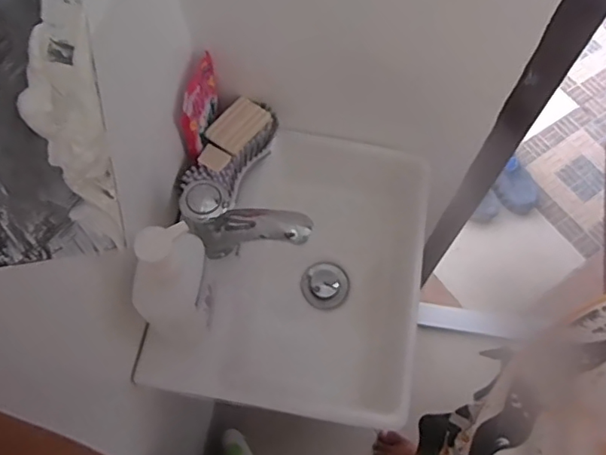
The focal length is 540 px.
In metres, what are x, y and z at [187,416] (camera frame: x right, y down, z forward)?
(-0.238, 0.386, 1.099)

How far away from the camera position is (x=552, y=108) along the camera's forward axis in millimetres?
2094

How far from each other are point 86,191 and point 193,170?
434 mm

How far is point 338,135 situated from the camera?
2.342ft

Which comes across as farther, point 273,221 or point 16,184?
point 273,221

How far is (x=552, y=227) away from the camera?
5.892ft

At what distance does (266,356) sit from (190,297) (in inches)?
6.47

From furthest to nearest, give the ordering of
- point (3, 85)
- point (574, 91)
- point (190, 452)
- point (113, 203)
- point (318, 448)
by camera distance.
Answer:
1. point (574, 91)
2. point (318, 448)
3. point (190, 452)
4. point (113, 203)
5. point (3, 85)

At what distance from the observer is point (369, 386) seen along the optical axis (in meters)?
0.658

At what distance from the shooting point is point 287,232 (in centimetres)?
58.6

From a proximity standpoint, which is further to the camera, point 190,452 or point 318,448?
point 318,448

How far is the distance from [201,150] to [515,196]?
4.737ft

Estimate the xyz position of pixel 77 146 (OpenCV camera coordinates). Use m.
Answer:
(-0.087, -0.031, 0.207)

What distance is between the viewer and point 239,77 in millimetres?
665

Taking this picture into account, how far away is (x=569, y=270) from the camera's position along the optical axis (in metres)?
1.763

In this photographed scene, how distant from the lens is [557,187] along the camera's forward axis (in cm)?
185.3

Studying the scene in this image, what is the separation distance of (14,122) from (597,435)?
31.2 cm

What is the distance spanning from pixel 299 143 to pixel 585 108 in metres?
1.764

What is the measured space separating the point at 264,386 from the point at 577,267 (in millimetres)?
1499

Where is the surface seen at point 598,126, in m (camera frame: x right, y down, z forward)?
(1.106, -0.379, 2.010)

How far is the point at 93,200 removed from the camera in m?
0.225

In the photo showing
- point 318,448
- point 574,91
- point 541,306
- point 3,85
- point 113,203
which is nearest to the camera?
point 3,85
